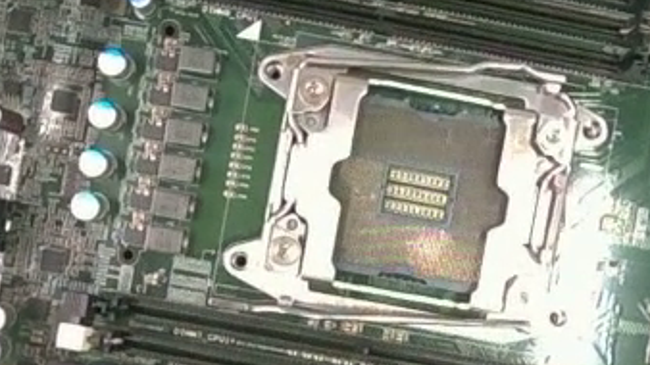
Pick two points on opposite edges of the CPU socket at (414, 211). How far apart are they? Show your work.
Actual size ~ 7.3 cm
Edge pixels: (404, 315), (429, 63)
Apparent size = sqrt((429 - 404)**2 + (315 - 63)**2) = 253 px
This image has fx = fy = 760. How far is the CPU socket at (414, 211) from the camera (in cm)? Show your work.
Distance = focal length * actual size / apparent size = 760 * 7.3 / 253 = 21.9 cm
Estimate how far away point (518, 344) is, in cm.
22.1
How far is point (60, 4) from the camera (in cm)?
22.0
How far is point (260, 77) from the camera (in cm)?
22.0
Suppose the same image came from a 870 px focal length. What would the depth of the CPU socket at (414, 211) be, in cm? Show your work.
Distance = focal length * actual size / apparent size = 870 * 7.3 / 253 = 25.1 cm
